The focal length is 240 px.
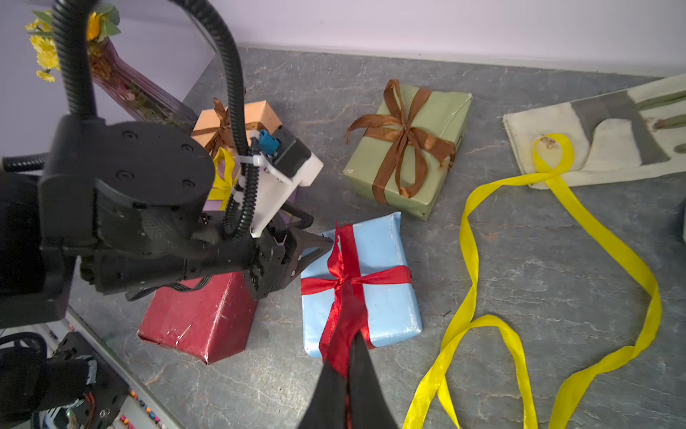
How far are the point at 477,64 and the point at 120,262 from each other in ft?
1.863

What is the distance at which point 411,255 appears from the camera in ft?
1.168

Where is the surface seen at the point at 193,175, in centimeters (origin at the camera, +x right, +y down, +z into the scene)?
(-8.8, -1.8, 14.0)

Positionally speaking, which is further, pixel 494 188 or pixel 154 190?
pixel 494 188

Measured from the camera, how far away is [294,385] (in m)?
0.332

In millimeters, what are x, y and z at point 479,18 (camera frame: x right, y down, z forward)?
(239, -315, 427)

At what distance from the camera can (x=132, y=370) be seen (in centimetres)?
40.6

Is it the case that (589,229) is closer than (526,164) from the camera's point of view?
Yes

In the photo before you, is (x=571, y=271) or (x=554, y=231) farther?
(x=554, y=231)

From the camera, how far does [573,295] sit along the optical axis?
29.0cm

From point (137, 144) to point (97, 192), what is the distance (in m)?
0.030

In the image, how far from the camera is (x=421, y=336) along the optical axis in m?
0.315

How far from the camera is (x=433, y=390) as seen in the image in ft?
0.921

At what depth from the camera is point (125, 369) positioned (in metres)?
0.410

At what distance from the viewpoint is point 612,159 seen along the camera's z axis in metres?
0.325

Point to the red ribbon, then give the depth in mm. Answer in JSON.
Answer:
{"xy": [347, 275], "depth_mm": 284}

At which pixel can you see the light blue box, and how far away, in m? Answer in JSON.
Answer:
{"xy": [386, 309], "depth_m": 0.262}

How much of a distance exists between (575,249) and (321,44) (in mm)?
627

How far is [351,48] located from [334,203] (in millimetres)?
369
